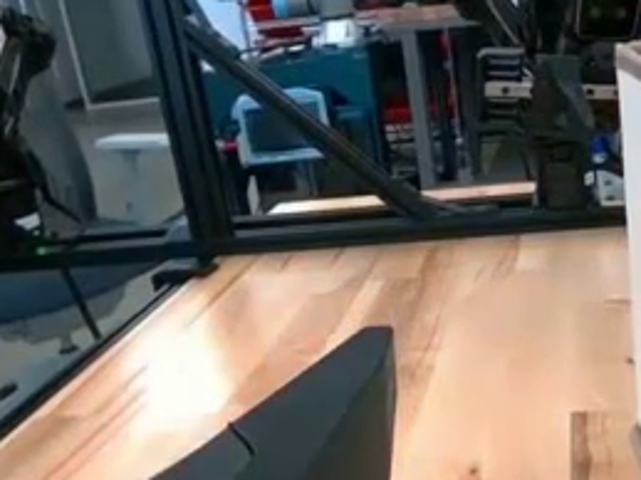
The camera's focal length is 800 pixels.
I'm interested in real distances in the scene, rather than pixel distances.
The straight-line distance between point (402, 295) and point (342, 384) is 0.572 m.
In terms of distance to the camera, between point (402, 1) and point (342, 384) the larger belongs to point (402, 1).
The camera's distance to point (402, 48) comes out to 2.716 m.
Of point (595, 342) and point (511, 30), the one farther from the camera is point (511, 30).
